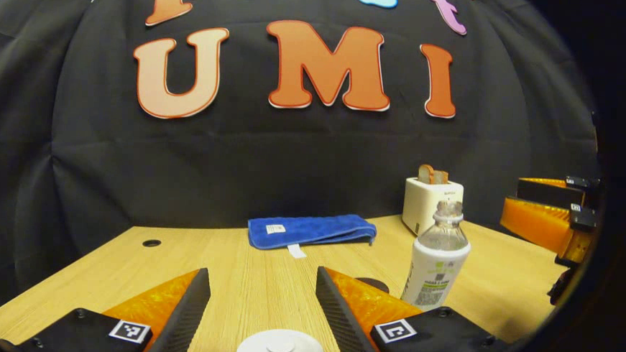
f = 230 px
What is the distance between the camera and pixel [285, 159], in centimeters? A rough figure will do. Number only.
68

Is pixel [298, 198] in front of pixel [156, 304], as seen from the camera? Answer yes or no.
No.

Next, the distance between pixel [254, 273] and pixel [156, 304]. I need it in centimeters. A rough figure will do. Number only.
41

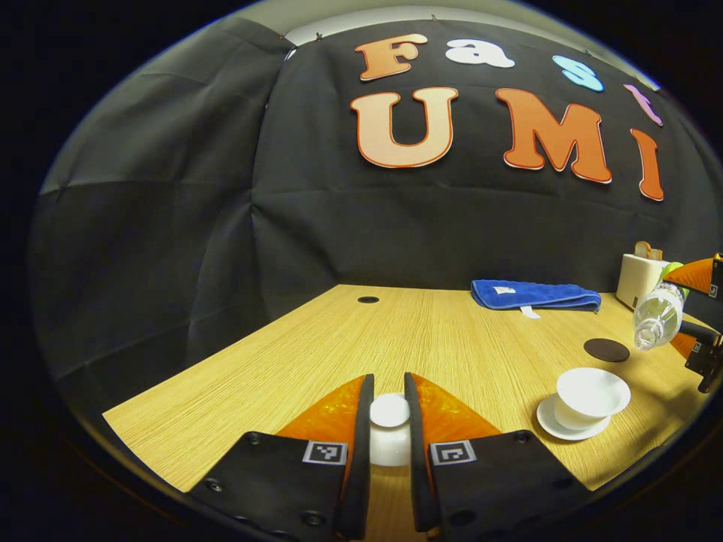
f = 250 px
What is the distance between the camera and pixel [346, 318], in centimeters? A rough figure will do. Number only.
52

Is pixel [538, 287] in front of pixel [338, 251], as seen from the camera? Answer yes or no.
Yes.

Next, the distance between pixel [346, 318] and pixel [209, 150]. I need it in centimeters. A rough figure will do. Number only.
62

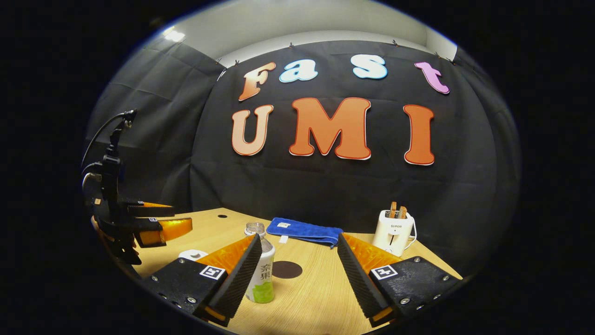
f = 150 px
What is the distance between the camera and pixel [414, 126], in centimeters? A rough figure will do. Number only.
39

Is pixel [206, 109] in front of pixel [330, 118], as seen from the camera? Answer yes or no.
No.

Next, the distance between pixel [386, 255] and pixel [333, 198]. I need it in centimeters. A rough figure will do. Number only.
45

